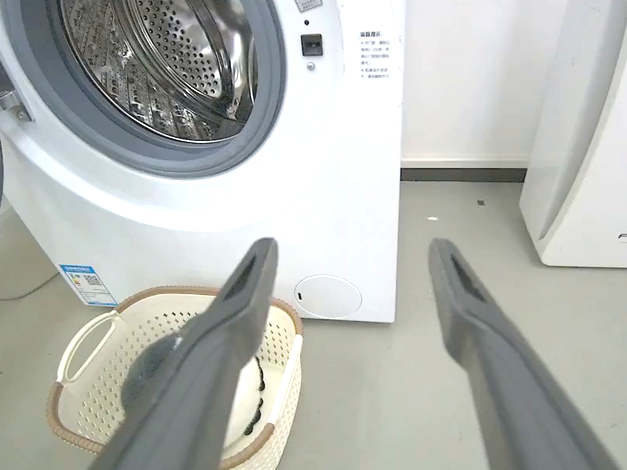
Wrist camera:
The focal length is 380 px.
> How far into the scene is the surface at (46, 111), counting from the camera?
0.530 m.
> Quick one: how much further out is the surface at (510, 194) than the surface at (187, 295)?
0.343 m.
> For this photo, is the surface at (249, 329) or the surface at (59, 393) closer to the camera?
The surface at (249, 329).
